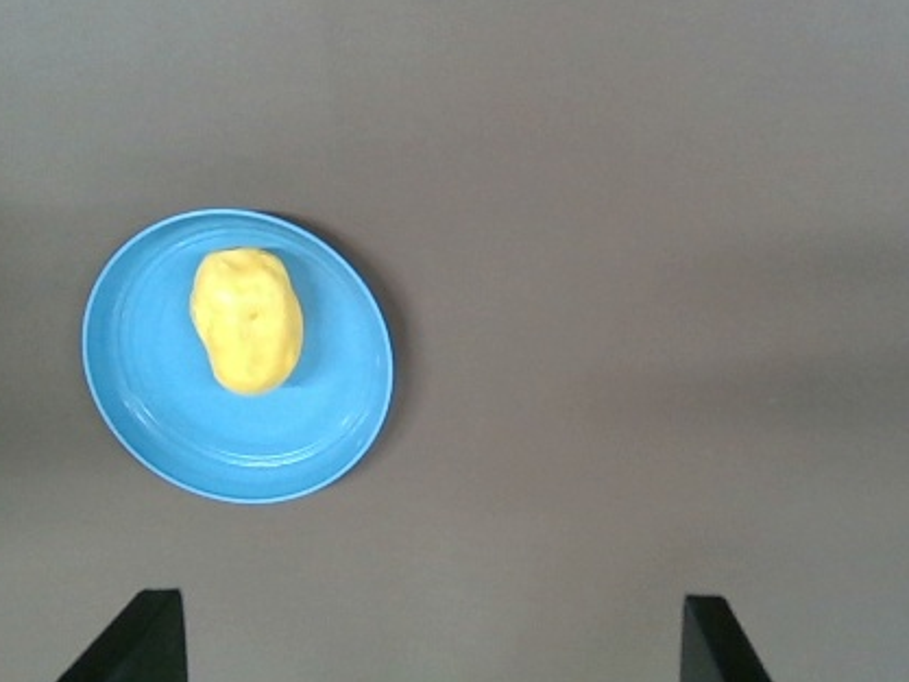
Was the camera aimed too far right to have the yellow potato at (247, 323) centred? yes
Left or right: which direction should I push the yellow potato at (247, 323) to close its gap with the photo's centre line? right
